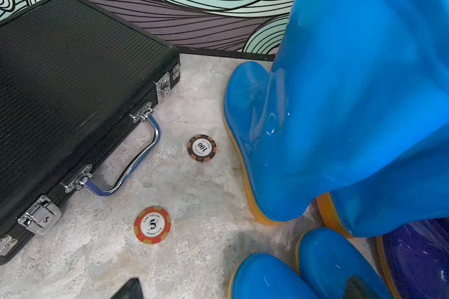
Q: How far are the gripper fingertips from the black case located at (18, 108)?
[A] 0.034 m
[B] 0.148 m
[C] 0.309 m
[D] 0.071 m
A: C
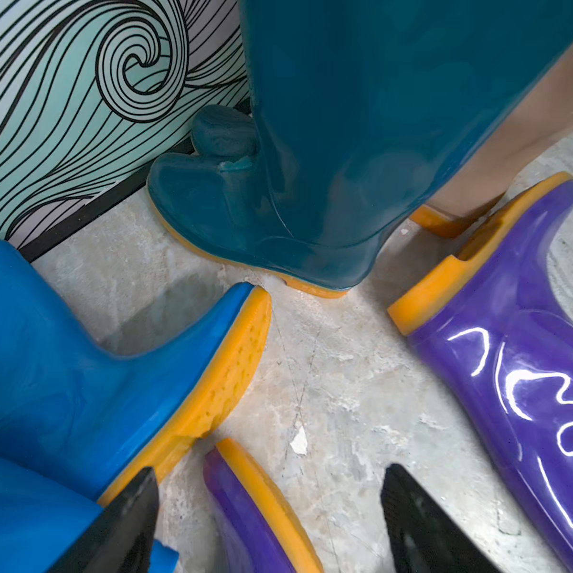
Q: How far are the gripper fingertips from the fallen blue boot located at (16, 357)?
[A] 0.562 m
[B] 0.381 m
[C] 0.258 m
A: C
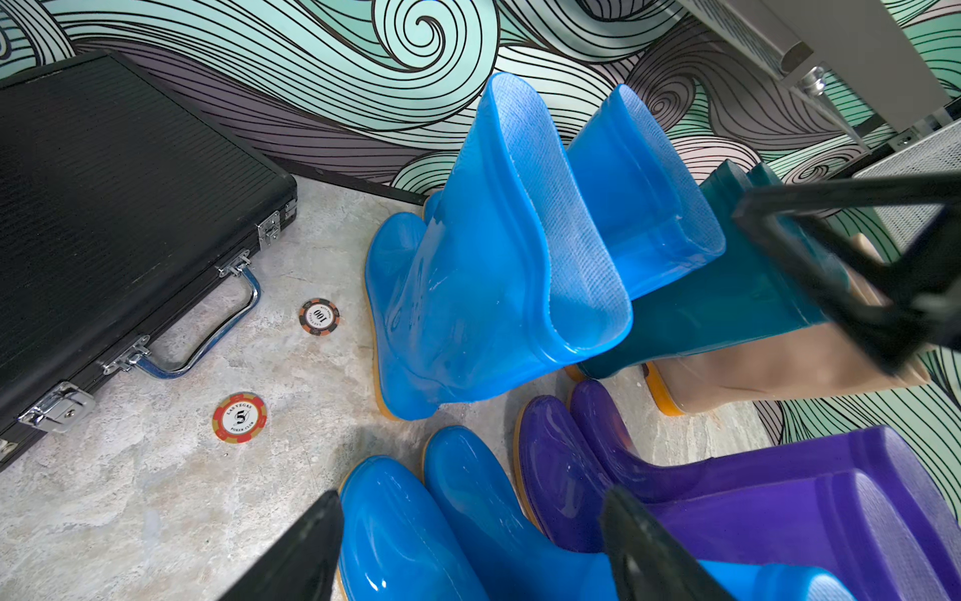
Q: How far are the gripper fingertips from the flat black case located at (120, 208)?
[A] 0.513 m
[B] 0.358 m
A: B
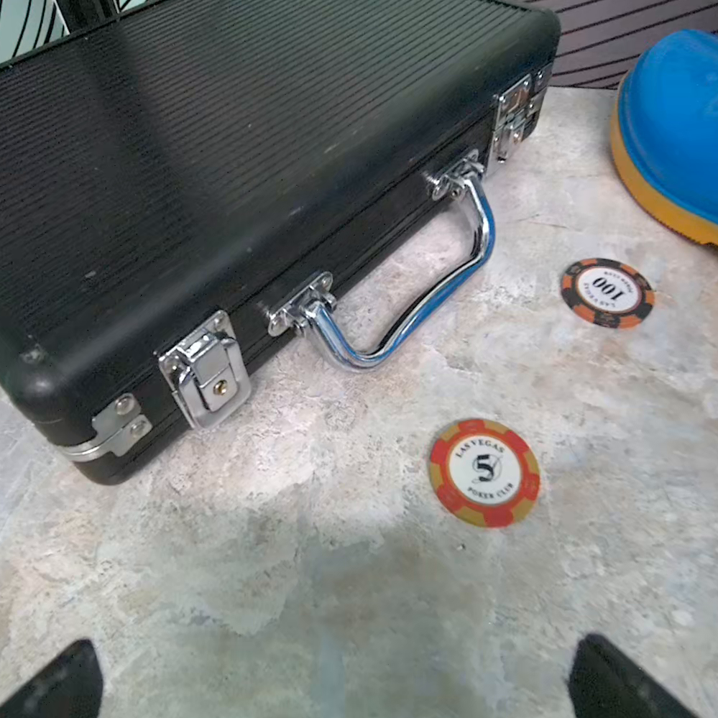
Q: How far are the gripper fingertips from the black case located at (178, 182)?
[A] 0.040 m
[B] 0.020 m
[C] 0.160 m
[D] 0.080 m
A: C
